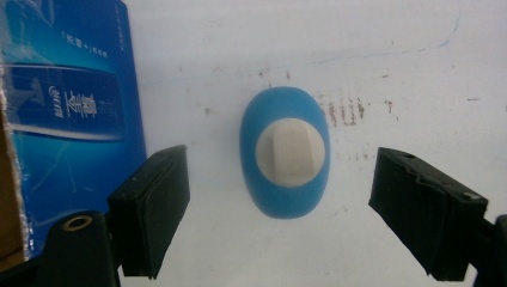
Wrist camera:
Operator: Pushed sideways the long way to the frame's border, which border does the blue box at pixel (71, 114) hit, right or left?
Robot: Right
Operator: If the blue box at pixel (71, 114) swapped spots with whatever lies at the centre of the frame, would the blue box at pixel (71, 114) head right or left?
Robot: Right
